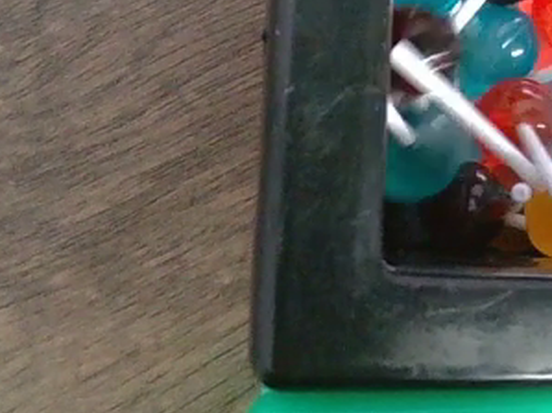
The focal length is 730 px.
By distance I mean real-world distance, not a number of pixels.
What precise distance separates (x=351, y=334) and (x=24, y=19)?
0.098 meters

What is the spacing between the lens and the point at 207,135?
137 mm

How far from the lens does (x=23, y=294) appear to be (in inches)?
5.25

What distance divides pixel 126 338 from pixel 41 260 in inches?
0.79

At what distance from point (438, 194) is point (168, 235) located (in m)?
0.054

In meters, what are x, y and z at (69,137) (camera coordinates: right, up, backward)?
(-0.036, 0.012, -0.134)

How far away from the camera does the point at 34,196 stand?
13.4 cm

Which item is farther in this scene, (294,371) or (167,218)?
(167,218)

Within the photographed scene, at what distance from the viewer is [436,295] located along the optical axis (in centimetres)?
6.2

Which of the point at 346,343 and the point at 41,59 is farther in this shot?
the point at 41,59

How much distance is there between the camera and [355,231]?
62mm

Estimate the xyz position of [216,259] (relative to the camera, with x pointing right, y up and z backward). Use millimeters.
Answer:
(-11, -10, -137)

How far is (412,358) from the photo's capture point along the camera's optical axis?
0.203 ft

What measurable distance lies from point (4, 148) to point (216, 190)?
37 mm

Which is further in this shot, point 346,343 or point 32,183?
point 32,183

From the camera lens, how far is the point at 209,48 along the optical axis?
0.451 feet

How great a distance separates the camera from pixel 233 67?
138mm

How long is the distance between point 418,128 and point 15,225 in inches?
2.91

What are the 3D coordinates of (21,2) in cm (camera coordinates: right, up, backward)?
(-4.4, 3.6, -13.4)

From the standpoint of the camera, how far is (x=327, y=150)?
0.062 m

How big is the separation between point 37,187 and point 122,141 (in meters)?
0.017
